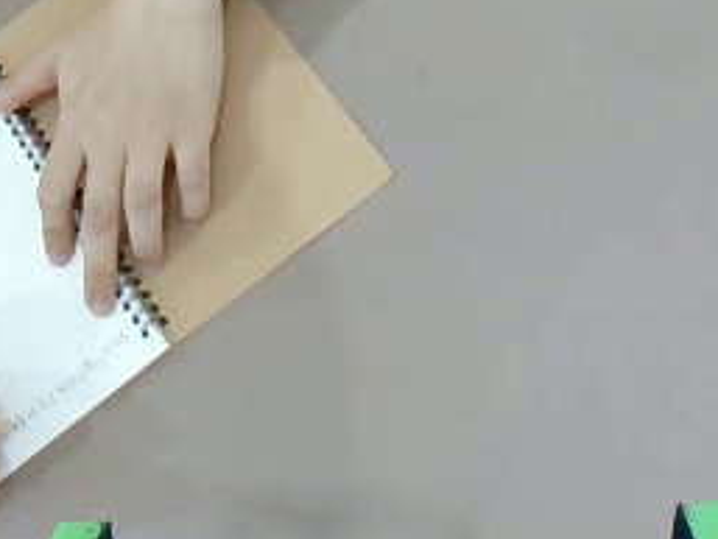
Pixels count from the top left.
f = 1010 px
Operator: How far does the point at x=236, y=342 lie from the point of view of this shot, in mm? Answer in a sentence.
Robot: The point at x=236, y=342 has a depth from the camera of 491 mm.
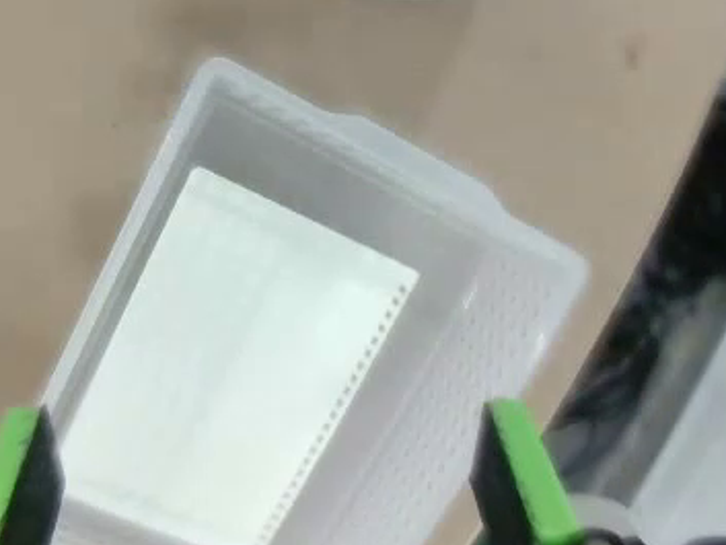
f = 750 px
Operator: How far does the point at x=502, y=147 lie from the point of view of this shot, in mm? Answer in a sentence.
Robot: The point at x=502, y=147 has a depth from the camera of 419 mm.
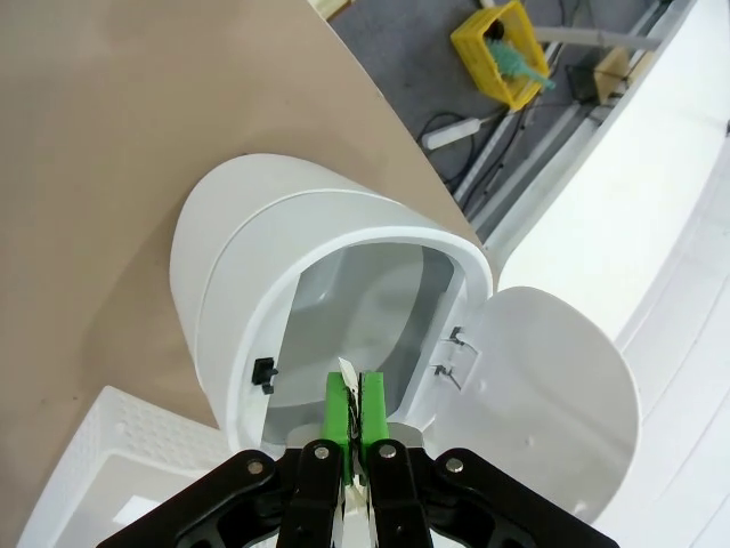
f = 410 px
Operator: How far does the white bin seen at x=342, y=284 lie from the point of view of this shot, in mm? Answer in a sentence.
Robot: The white bin seen at x=342, y=284 has a depth from the camera of 299 mm.
